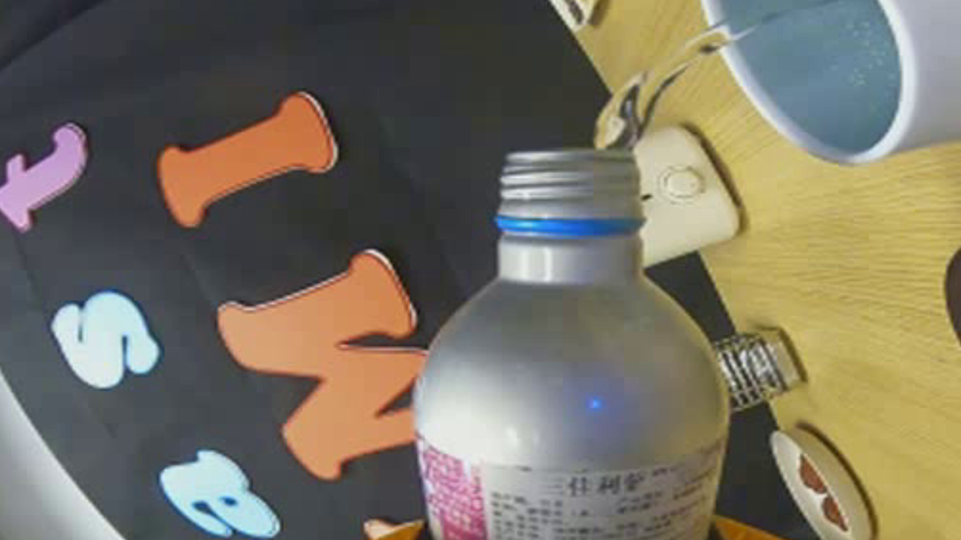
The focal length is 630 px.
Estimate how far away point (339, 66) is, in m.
0.753
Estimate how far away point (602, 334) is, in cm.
10.7
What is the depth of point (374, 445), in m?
0.904
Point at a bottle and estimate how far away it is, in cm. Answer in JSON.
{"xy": [571, 393], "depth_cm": 10.2}
